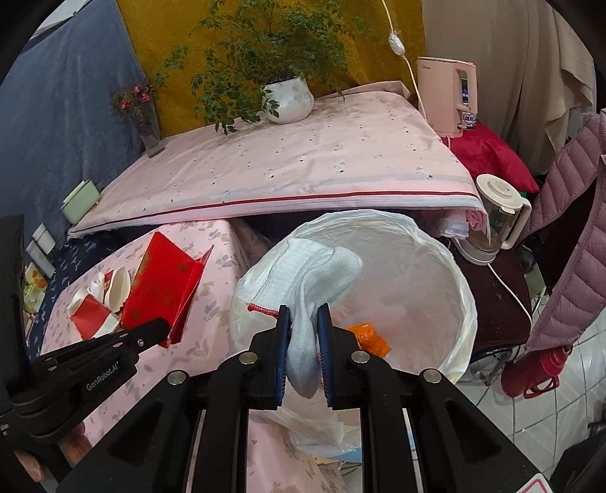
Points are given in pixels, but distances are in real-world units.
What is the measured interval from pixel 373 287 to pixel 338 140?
31.1 cm

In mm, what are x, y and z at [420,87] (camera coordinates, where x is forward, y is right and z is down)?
(473, 326, -467)

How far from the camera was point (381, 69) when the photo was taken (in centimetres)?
60.4

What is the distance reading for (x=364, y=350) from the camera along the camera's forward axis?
8.2 cm

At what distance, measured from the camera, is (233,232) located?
400mm

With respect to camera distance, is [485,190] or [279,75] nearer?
[485,190]

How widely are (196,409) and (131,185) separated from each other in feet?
2.937

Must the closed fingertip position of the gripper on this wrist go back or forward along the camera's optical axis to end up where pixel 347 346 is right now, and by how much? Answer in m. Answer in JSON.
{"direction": "back", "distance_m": 0.042}

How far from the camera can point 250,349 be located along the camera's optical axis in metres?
0.086

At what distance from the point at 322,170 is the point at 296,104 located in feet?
1.185

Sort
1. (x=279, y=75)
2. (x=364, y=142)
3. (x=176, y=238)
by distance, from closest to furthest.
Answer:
(x=176, y=238) < (x=364, y=142) < (x=279, y=75)

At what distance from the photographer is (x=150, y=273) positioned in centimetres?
14.8

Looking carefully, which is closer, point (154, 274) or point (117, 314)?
point (154, 274)

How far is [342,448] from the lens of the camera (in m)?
0.130

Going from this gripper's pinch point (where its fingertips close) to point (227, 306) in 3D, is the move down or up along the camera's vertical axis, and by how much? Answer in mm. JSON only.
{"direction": "down", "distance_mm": 24}

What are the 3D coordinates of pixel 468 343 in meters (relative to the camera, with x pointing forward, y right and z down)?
(0.157, 0.142, 0.076)

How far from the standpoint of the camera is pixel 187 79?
2.392 ft

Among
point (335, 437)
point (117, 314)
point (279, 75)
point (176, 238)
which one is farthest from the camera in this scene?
point (279, 75)

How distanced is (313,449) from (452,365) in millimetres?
149

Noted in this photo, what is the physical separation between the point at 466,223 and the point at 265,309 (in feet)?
1.115

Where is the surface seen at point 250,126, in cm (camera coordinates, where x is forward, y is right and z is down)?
(69.8, -18.3, -43.5)

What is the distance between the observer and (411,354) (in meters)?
0.322

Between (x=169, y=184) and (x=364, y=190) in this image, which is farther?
(x=169, y=184)

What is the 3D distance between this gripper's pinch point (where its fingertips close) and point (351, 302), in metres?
0.287

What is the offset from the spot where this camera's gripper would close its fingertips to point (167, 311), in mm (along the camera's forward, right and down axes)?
(17, -101, 4)

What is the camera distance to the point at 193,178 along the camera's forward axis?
481mm

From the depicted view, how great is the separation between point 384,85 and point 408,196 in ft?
2.159
